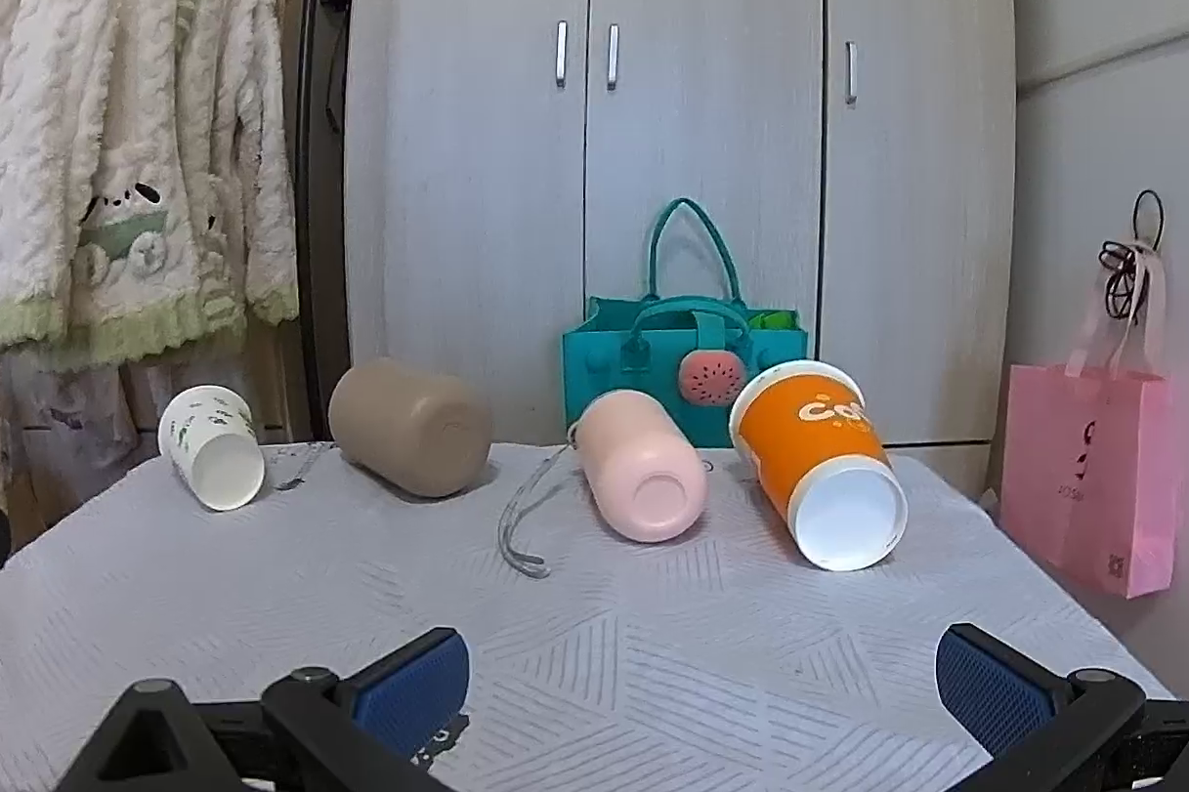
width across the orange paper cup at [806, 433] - 2.7 inches
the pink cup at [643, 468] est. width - 2.2 inches
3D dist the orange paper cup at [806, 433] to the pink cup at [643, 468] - 3.5 inches
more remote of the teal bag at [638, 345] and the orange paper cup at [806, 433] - The teal bag
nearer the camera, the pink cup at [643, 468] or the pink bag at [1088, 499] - The pink cup
